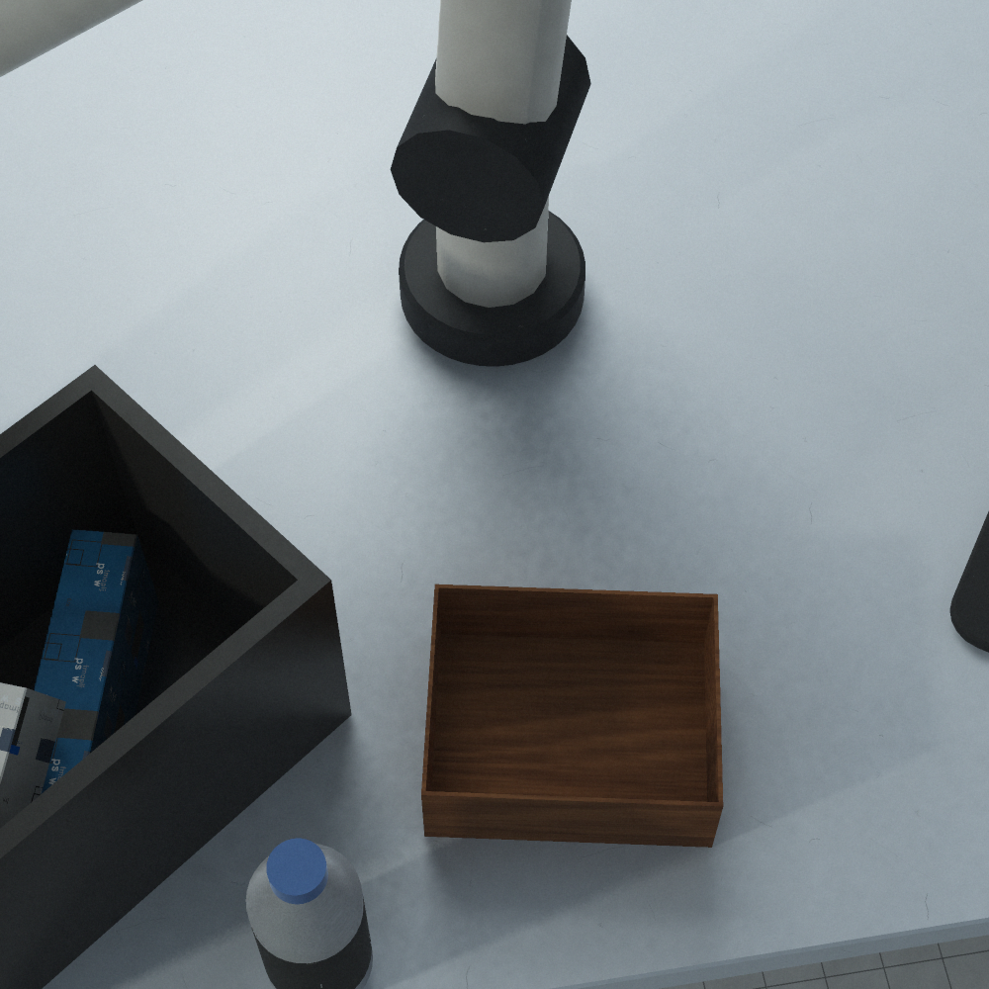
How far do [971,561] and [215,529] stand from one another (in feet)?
1.57

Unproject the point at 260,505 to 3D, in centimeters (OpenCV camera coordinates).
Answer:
(-15.3, 0.7, 122.3)

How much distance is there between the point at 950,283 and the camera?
1320 mm

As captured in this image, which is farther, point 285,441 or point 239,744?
point 285,441

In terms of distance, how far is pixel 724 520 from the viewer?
1217mm

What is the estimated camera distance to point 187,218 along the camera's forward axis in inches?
53.15

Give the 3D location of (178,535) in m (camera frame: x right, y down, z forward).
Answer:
(-0.190, 0.025, 1.126)

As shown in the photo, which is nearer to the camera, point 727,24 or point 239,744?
point 239,744

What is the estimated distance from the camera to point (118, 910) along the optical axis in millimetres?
1066

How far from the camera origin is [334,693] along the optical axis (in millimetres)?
1103

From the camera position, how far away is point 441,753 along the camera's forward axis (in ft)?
3.70

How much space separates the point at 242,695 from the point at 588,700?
238 mm

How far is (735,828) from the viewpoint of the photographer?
1106mm

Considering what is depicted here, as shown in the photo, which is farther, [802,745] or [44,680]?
[802,745]

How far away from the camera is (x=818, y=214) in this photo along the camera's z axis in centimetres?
135.3

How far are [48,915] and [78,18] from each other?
469 millimetres

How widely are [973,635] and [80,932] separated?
563mm

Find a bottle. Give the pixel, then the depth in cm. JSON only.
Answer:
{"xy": [310, 918], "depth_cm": 95.0}
